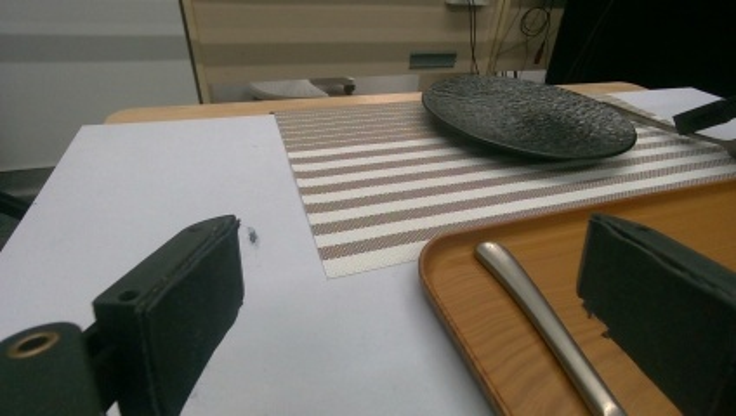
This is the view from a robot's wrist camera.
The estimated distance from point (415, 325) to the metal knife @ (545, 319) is 6.3 centimetres.
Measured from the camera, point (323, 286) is 20.2 centimetres away.
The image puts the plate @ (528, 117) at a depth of 40.0 centimetres.
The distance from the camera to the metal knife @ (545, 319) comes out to 18.1 centimetres.
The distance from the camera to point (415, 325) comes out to 18.6 centimetres.
